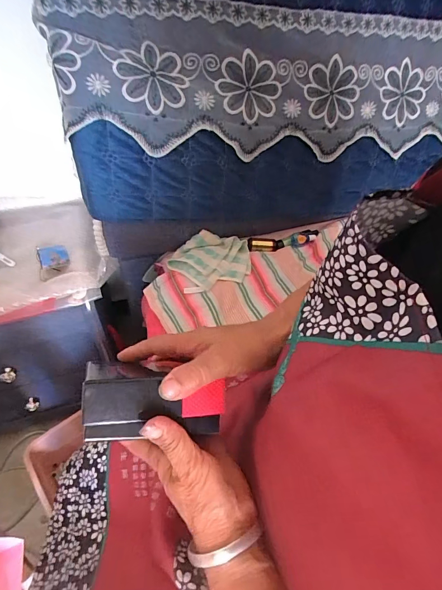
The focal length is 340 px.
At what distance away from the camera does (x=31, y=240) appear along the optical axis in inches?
32.41

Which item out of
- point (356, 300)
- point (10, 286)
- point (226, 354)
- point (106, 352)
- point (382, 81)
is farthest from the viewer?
point (106, 352)

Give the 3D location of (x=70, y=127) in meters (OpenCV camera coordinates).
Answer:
(-0.238, -0.265, 0.532)

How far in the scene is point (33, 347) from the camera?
73.0cm

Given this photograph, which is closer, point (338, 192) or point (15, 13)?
point (15, 13)

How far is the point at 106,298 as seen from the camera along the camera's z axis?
1.17 metres

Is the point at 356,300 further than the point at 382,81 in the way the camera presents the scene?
No

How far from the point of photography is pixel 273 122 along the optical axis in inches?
23.30

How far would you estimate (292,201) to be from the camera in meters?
0.69

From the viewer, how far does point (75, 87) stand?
509 mm

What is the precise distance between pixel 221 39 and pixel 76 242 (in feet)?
1.68

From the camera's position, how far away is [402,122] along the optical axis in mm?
654

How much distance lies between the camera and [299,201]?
0.69 meters

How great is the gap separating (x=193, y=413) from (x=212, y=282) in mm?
397

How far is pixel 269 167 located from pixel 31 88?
1.488 ft

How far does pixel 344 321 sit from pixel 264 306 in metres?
0.42

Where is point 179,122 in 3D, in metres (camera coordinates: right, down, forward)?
(-0.068, -0.283, 0.552)

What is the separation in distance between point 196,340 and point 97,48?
1.627 feet

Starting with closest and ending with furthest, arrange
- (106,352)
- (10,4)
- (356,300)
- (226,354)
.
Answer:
(356,300), (226,354), (10,4), (106,352)

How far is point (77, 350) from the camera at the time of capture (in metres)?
0.77

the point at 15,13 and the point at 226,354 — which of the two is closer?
the point at 226,354

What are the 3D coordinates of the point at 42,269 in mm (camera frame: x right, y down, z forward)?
(-385, -55, 726)

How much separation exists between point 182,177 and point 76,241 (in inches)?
13.47
